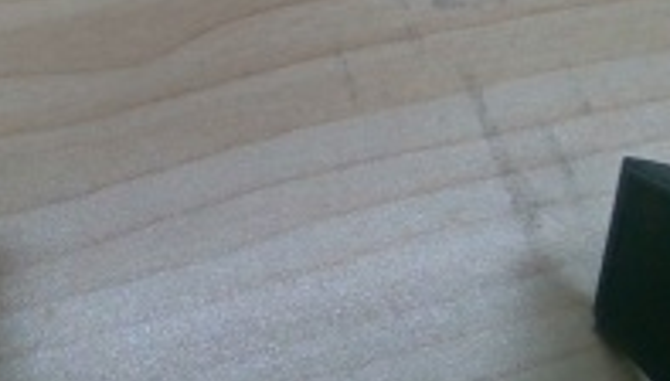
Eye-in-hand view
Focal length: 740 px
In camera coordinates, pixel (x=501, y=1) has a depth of 12.9cm.
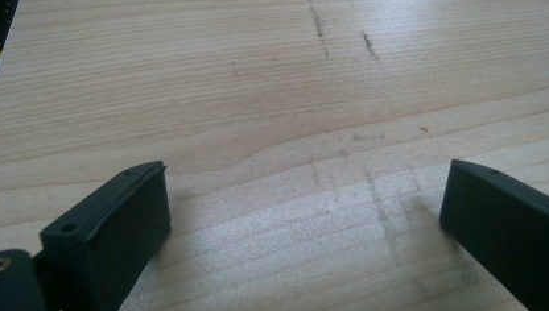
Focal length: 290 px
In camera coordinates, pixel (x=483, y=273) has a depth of 8.9cm.
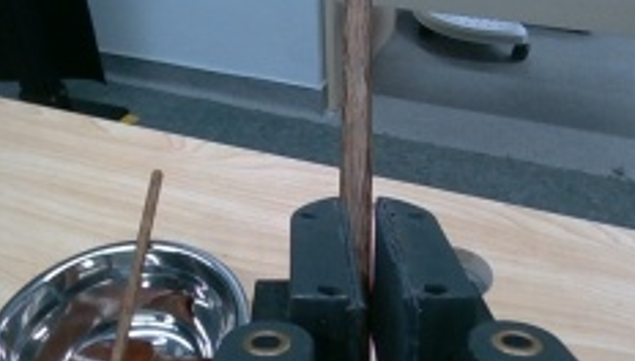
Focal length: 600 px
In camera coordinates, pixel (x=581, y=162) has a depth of 148.4cm.
